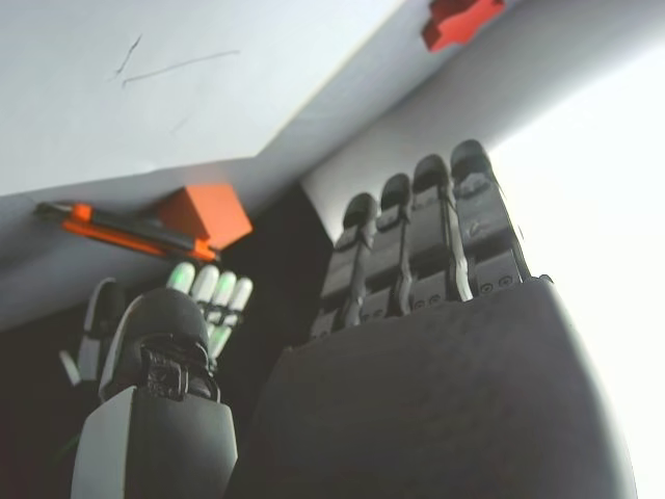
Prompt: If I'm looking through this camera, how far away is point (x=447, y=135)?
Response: 0.381 meters.

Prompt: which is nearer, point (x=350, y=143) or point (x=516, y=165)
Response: Point (x=516, y=165).

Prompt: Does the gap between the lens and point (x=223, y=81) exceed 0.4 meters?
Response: No.

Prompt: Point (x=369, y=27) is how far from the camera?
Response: 0.216 meters.

